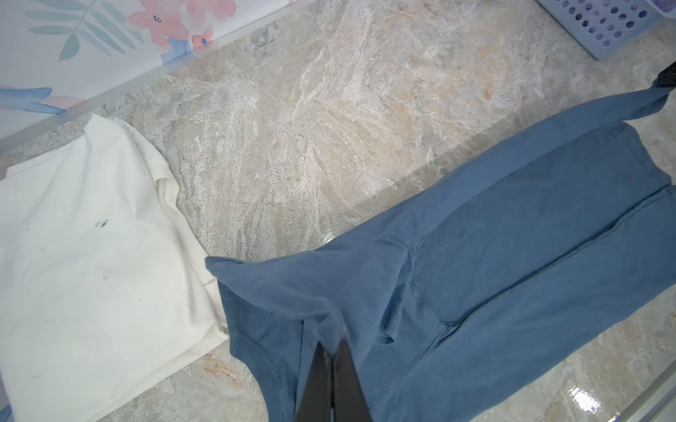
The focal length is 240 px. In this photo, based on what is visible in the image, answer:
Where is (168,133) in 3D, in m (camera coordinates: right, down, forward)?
(-0.240, -0.111, 0.344)

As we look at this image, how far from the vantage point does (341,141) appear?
13.68 inches

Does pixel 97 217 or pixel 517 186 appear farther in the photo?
pixel 517 186

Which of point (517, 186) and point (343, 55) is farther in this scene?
point (343, 55)

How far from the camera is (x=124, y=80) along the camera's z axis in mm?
367

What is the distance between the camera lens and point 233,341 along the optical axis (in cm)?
27.7

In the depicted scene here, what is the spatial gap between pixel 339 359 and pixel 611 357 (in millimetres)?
433

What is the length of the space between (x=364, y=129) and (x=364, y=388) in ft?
1.041

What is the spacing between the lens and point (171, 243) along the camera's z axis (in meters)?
0.283

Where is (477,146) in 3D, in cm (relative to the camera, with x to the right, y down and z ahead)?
(21.3, -9.5, 34.9)

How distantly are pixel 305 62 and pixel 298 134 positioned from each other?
0.117 meters

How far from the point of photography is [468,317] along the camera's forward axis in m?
0.294

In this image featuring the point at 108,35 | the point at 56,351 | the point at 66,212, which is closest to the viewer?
the point at 56,351

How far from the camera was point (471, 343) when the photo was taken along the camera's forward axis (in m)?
0.288

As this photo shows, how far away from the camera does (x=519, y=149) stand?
1.034 feet

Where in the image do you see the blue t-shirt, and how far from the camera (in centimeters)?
(512,256), 31.2 centimeters

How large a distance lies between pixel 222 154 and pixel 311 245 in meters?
0.178

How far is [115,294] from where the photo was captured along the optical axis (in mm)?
274

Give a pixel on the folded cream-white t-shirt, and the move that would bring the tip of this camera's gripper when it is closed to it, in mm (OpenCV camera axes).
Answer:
[91, 256], offset (-286, -5, 183)
